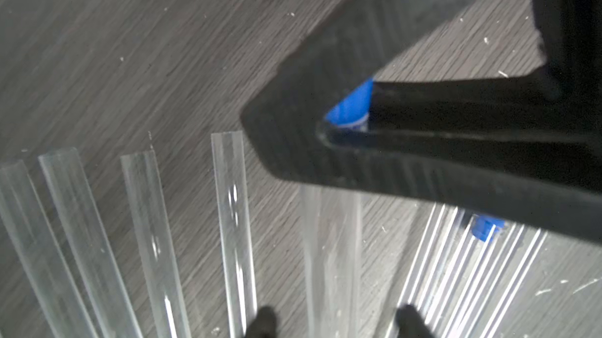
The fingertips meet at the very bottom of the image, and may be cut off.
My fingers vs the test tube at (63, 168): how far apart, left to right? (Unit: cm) left: 13.7 centimetres
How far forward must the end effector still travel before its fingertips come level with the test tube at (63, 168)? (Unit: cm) 8.6 centimetres
